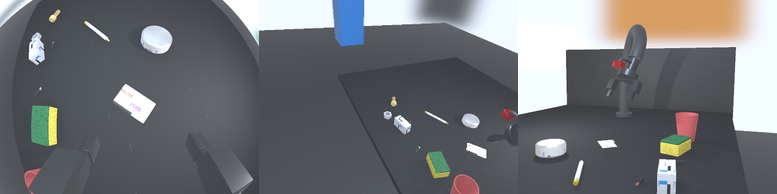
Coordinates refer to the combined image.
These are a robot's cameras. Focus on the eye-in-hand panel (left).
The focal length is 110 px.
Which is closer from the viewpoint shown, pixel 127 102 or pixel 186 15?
pixel 127 102

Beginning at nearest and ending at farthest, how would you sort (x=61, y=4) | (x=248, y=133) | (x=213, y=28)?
1. (x=248, y=133)
2. (x=213, y=28)
3. (x=61, y=4)

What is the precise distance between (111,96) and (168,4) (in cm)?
45.5

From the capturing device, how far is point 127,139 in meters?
0.24

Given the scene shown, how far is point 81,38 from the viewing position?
0.30m

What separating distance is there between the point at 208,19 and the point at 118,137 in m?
0.61

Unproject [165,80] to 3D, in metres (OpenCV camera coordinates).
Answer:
(0.090, -0.042, 0.269)

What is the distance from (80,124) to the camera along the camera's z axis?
0.24 meters

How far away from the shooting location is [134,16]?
321mm

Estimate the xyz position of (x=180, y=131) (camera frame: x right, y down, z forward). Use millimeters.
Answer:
(122, 83, 242)

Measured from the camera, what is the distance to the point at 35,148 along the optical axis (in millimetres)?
223

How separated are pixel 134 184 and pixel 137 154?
0.08 meters

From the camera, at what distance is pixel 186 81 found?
0.27 metres

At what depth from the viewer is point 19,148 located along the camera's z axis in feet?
0.71

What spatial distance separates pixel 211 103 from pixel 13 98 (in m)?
0.65

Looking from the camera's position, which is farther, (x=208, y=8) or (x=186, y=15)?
(x=208, y=8)

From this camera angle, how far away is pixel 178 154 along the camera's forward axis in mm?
229
